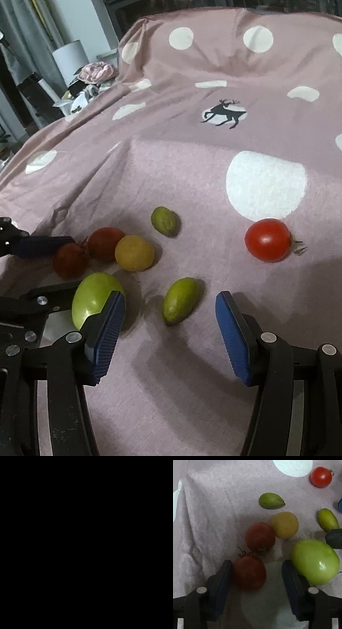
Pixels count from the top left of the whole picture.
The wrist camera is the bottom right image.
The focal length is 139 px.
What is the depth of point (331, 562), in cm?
9.4
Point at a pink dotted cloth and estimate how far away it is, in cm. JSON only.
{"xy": [218, 490], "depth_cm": 16.5}
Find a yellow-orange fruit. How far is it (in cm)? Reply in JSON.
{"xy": [284, 525], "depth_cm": 12.7}
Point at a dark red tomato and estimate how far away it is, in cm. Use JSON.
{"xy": [249, 572], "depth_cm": 10.2}
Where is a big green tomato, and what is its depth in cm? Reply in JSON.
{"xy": [315, 561], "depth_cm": 9.5}
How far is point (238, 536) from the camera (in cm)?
14.0
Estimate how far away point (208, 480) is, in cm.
16.4
